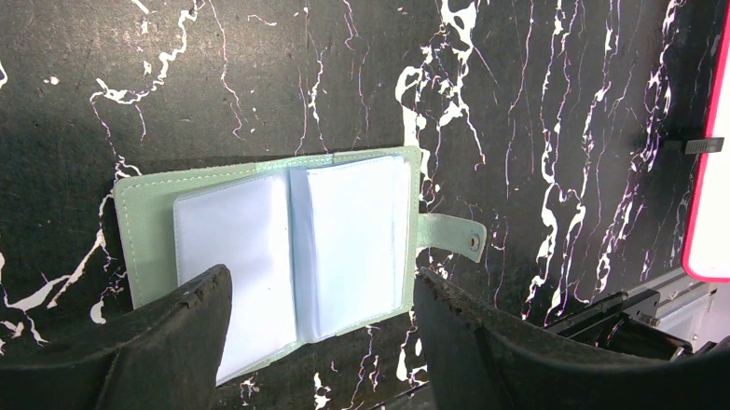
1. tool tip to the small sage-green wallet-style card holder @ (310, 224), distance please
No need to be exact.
0.05 meters.
